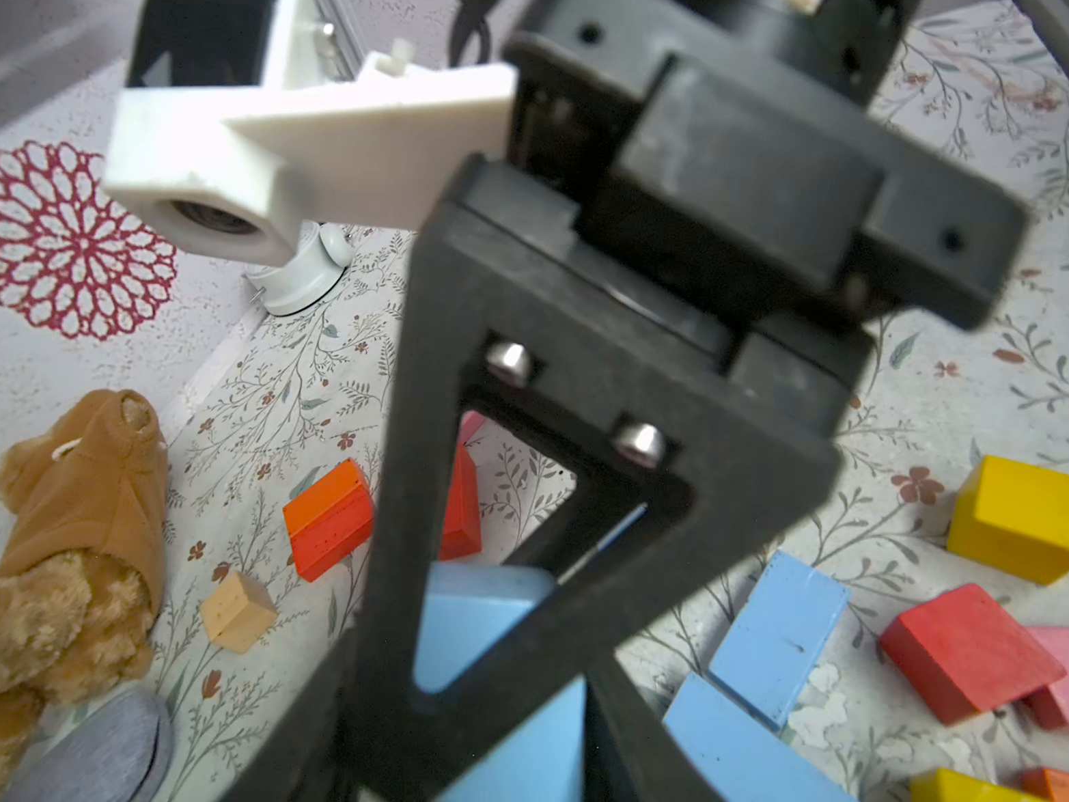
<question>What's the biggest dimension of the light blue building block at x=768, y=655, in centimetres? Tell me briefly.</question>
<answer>Approximately 6.0 centimeters.</answer>
